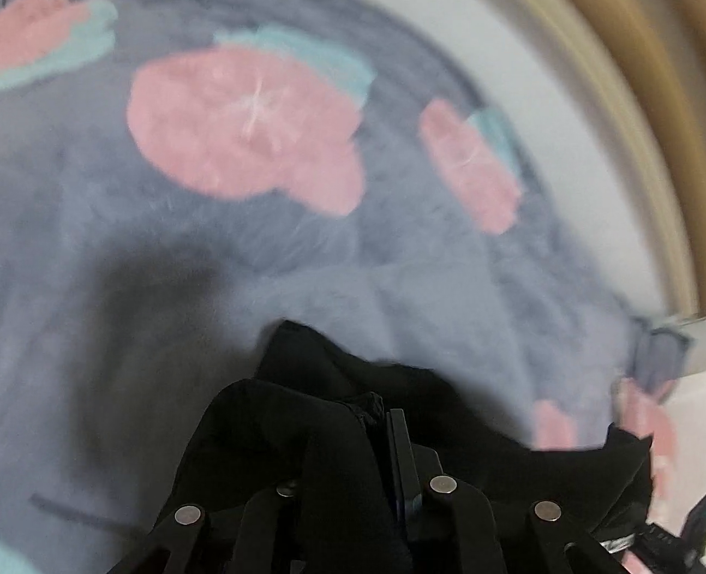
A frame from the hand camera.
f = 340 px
how much further back is the point at (438, 342) compared to the point at (156, 157)
A. 3.7 centimetres
B. 10.5 centimetres
C. 6.2 centimetres
B.
At what distance from the camera does the point at (440, 498) appear?
A. 6.9 centimetres
B. 1.6 centimetres
C. 3.3 centimetres
D. 14.6 centimetres
A.
Of the point at (126, 526) and the point at (297, 58), which has the smaller depth?
A. the point at (126, 526)
B. the point at (297, 58)
A.
Report the point-to-point distance between the point at (275, 515) and the point at (156, 157).
A. 35.9 centimetres
B. 59.3 centimetres
C. 13.2 centimetres
D. 21.7 centimetres
D.
